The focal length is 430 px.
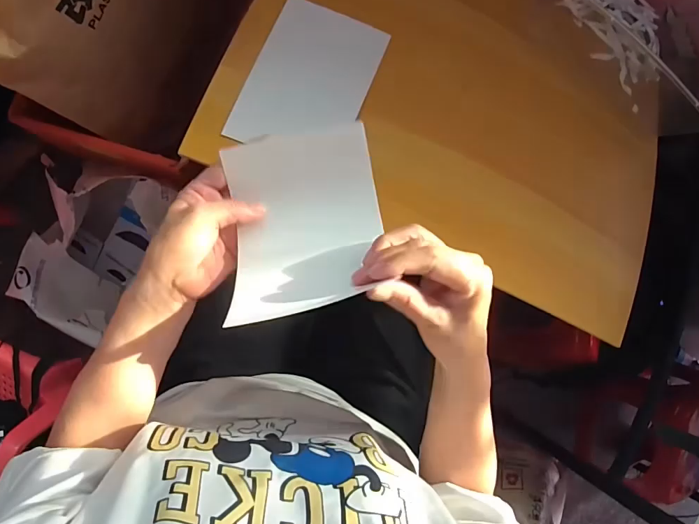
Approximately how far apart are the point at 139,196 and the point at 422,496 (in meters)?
0.615

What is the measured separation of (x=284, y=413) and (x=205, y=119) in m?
0.310

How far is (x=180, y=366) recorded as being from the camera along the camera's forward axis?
1.632 feet

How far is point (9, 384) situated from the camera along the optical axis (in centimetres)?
57.5

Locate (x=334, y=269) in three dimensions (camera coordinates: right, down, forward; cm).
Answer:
(-1.1, 0.5, 31.6)

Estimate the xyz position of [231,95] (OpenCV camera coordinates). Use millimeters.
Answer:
(-118, -175, 412)

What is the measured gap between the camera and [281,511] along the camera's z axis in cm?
24.7

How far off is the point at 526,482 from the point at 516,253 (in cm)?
67.9

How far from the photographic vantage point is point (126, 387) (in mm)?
318

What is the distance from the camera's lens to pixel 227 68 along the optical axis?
412 mm

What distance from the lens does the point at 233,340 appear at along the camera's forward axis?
0.510 meters

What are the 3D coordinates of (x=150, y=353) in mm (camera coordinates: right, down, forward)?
(-164, 78, 326)

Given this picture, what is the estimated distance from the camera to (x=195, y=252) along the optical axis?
0.317 meters

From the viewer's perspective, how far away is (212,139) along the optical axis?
0.407m

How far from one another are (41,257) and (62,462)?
2.010 ft

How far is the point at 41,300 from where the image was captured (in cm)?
67.2

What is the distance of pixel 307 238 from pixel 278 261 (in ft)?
0.104
